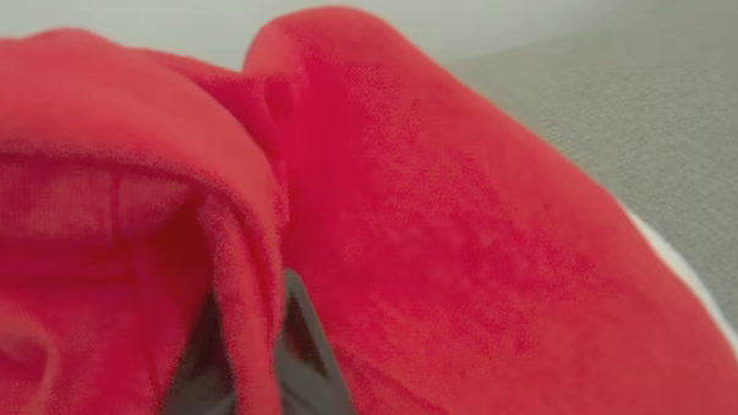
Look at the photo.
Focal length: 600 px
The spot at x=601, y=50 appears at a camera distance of 47 cm.
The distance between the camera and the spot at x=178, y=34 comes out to 59 cm.
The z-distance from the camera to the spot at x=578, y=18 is 80 cm.
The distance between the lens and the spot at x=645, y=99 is 42 cm.
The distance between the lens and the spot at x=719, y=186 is 34 cm.
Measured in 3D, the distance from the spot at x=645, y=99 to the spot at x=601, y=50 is 7 cm.
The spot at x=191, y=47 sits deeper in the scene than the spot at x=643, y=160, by 24 cm.
